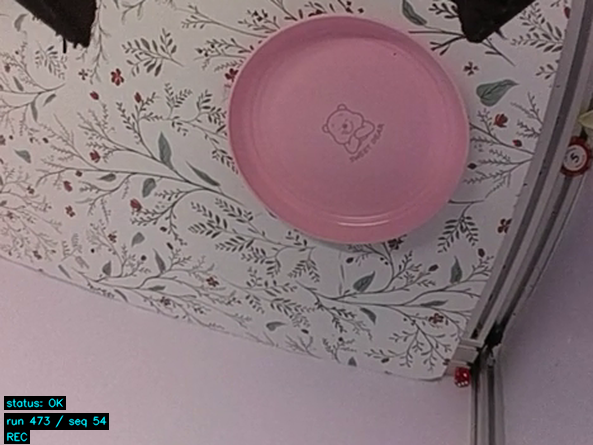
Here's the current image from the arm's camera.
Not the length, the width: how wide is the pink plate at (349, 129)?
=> 19.5 cm
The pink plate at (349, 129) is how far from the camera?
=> 35.1 cm
